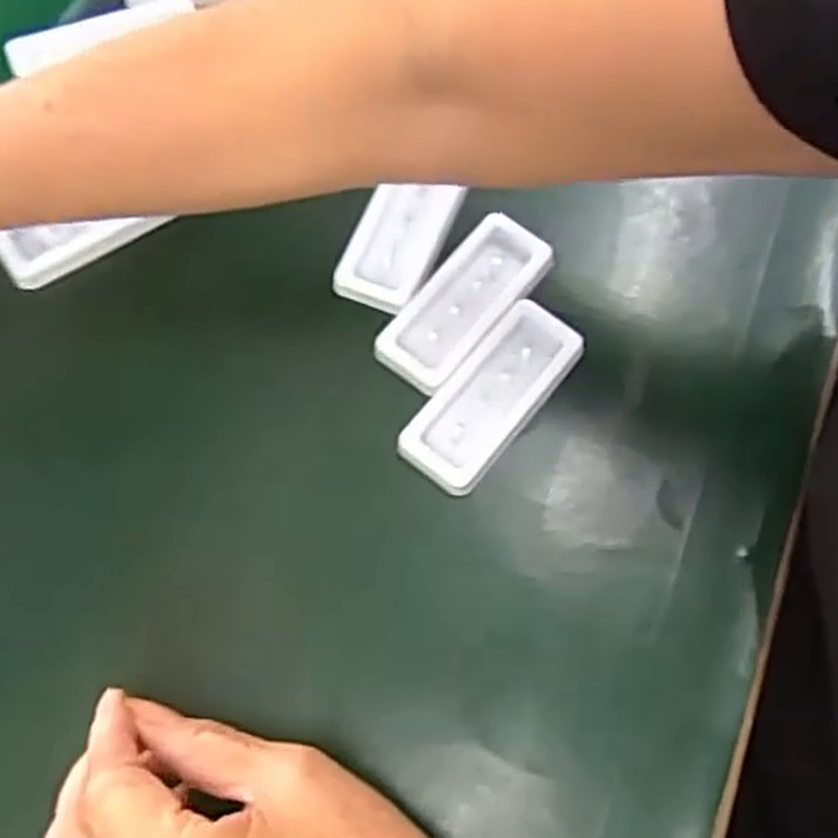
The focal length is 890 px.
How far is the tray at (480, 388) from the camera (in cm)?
37.5
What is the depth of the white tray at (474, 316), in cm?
38.9
